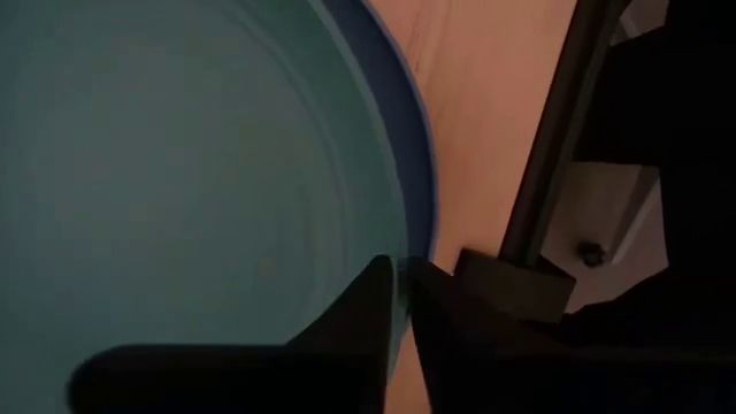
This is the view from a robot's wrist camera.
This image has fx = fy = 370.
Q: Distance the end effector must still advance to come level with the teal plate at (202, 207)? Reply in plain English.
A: 7.1 cm.
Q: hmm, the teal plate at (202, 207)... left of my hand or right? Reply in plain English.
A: Left!
